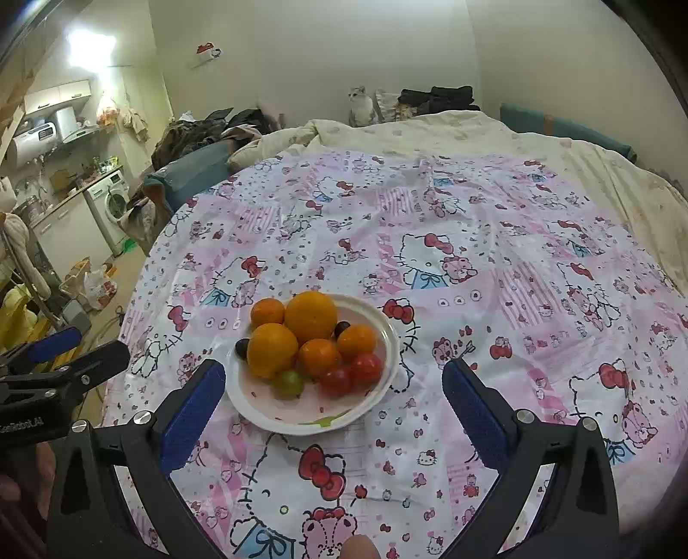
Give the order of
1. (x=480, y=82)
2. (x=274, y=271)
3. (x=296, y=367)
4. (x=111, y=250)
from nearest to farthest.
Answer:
(x=296, y=367) → (x=274, y=271) → (x=480, y=82) → (x=111, y=250)

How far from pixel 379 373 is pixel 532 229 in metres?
0.398

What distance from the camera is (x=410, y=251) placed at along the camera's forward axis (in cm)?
40.8

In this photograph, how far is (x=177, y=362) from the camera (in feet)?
1.006

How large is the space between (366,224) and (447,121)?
39.20 inches

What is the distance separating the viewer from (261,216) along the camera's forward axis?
0.579 metres

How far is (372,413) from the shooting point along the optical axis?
0.766ft

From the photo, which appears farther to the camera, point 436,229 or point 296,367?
point 436,229

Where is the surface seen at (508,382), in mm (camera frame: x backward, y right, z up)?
(-220, 183, -100)

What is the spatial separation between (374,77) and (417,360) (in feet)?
5.287

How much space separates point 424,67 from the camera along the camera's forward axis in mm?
1136

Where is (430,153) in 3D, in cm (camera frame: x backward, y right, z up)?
(-80.8, 34.0, 46.8)

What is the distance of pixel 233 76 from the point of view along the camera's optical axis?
1133mm

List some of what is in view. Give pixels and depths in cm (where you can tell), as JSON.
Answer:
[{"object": "cartoon-patterned cloth", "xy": [494, 275], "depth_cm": 31.4}, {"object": "white plate", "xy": [389, 344], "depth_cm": 27.9}, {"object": "green grape", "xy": [289, 383], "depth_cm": 26.2}, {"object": "dark grape", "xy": [341, 329]}]

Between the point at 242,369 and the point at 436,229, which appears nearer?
the point at 242,369

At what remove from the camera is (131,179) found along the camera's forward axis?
6.787 feet

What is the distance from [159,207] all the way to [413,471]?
68.2cm

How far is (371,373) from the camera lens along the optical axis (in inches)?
9.64
